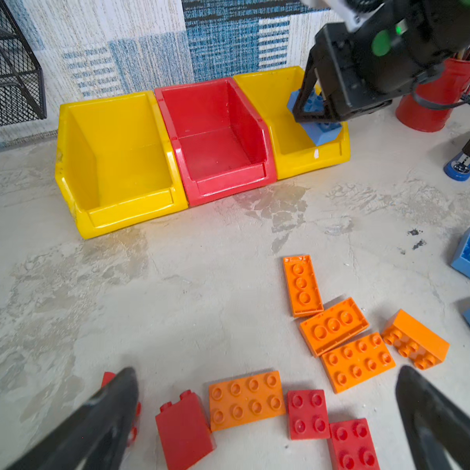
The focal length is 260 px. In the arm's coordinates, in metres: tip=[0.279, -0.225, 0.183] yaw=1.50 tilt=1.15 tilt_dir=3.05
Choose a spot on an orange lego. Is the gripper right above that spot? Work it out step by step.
Orange lego: pixel (339, 324)
Where the gripper would land: (255, 424)
Error right in the image ≈ 0.084 m
Error up in the image ≈ 0.077 m
Image right, in the arm's axes = (cos(yaw), sin(yaw)) = (cos(1.50), sin(1.50)) = (0.071, 0.997)
Image up, in the arm's axes = (-sin(yaw), cos(yaw)) = (-0.997, 0.071)
Move = error right * image right + error up * image up = 0.084 * (0.071, 0.997) + 0.077 * (-0.997, 0.071) = (-0.071, 0.089) m
Target = tip + move = (0.279, -0.225) + (-0.071, 0.089) = (0.208, -0.136) m
Length of the move = sqrt((-0.071)^2 + 0.089^2) = 0.114 m
Lined up (within 0.02 m)? 0.114 >= 0.02, so no
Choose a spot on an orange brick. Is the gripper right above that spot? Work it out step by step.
Orange brick: pixel (245, 400)
Where the gripper would land: (255, 424)
Error right in the image ≈ -0.009 m
Error up in the image ≈ 0.015 m
Image right, in the arm's axes = (cos(yaw), sin(yaw)) = (cos(1.50), sin(1.50)) = (0.071, 0.997)
Image up, in the arm's axes = (-sin(yaw), cos(yaw)) = (-0.997, 0.071)
Move = error right * image right + error up * image up = -0.009 * (0.071, 0.997) + 0.015 * (-0.997, 0.071) = (-0.016, -0.008) m
Target = tip + move = (0.279, -0.225) + (-0.016, -0.008) = (0.263, -0.233) m
Length of the move = sqrt((-0.016)^2 + (-0.008)^2) = 0.018 m
Lined up (within 0.02 m)? 0.018 < 0.02, so yes
